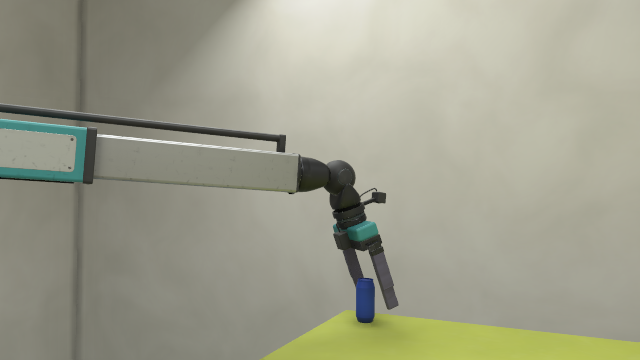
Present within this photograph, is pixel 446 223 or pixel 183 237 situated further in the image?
pixel 183 237

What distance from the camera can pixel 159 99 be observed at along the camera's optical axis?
7.744 feet

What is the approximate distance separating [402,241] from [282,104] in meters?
0.71

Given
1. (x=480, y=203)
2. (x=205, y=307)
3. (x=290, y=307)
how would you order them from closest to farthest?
1. (x=480, y=203)
2. (x=290, y=307)
3. (x=205, y=307)

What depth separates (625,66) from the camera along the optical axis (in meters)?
1.63

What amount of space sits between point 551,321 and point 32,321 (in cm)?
210.7

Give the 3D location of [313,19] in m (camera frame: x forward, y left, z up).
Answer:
(2.060, 0.025, 0.623)

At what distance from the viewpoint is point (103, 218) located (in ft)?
8.15

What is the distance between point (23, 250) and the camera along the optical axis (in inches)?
90.10

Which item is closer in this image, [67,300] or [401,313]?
[401,313]

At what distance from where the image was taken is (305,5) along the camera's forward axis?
2075 mm

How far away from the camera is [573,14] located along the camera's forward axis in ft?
5.54

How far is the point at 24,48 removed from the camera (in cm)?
228.8

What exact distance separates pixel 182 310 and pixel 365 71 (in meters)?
1.27

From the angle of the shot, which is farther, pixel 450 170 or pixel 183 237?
pixel 183 237

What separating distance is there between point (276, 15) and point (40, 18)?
109.4 cm

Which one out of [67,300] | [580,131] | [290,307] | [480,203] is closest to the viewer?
[580,131]

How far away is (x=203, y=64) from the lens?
226.7 cm

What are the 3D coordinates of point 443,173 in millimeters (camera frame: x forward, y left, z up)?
(1847, -430, 23)

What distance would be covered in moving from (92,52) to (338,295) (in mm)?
1643

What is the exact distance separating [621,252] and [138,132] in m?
1.96

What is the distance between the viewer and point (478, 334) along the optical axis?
1.04 metres

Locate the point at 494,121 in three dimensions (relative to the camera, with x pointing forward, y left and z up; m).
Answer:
(1.781, -0.586, 0.196)
